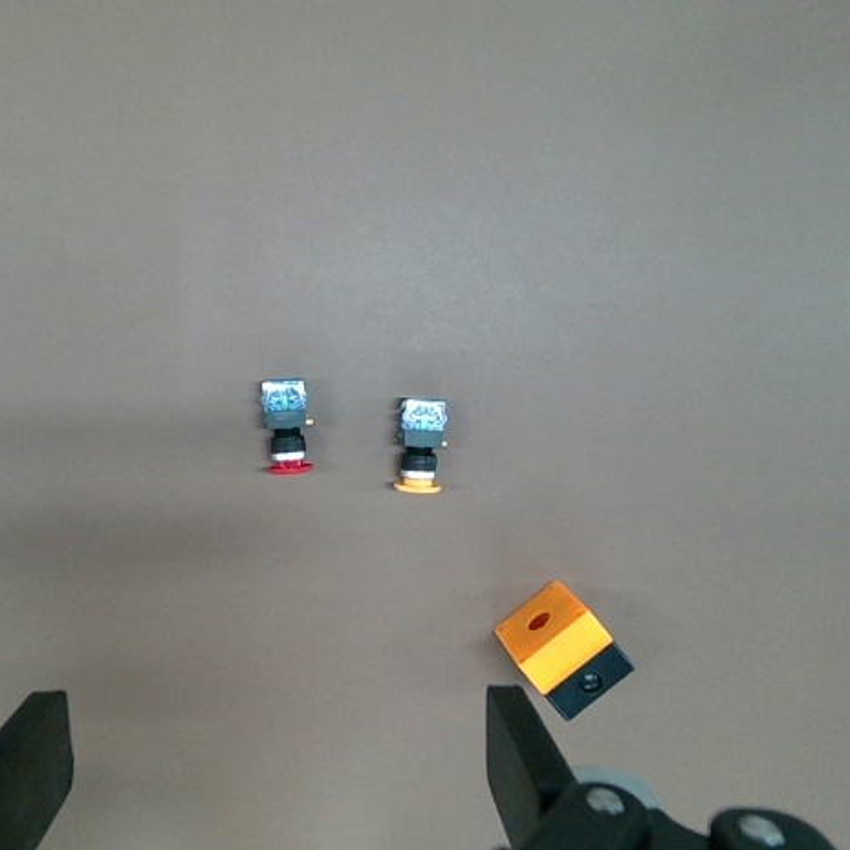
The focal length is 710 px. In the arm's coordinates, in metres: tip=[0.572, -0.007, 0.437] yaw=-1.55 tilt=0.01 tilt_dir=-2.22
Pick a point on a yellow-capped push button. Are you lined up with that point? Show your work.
Yellow-capped push button: at (418, 449)
Going straight down, the gripper lands at: (301, 453)
Offset right in the image ~ 0.097 m
Offset up in the image ~ 0.000 m
Image right, in the arm's axes = (cos(yaw), sin(yaw)) = (cos(-1.55), sin(-1.55)) = (0.021, -1.000)
Image up, in the arm's axes = (-sin(yaw), cos(yaw)) = (1.000, 0.021)
Move = offset right * image right + offset up * image up = 0.097 * (0.021, -1.000) + 0.000 * (1.000, 0.021) = (0.002, -0.097) m
Goal = tip + move = (0.572, -0.007) + (0.002, -0.097) = (0.574, -0.104) m
Distance to move = sqrt(0.002**2 + (-0.097)**2) = 0.097 m
Lined up (within 0.02 m)? 0.097 >= 0.02, so no
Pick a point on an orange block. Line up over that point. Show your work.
Orange block: at (559, 649)
Going straight down, the gripper lands at: (301, 453)
Offset right in the image ~ 0.201 m
Offset up in the image ~ -0.152 m
Image right, in the arm's axes = (cos(yaw), sin(yaw)) = (cos(-1.55), sin(-1.55)) = (0.021, -1.000)
Image up, in the arm's axes = (-sin(yaw), cos(yaw)) = (1.000, 0.021)
Move = offset right * image right + offset up * image up = 0.201 * (0.021, -1.000) + (-0.152) * (1.000, 0.021) = (-0.148, -0.204) m
Goal = tip + move = (0.572, -0.007) + (-0.148, -0.204) = (0.424, -0.211) m
Distance to move = sqrt((-0.148)**2 + (-0.204)**2) = 0.252 m
Lined up before moving (within 0.02 m)? 0.252 >= 0.02, so no
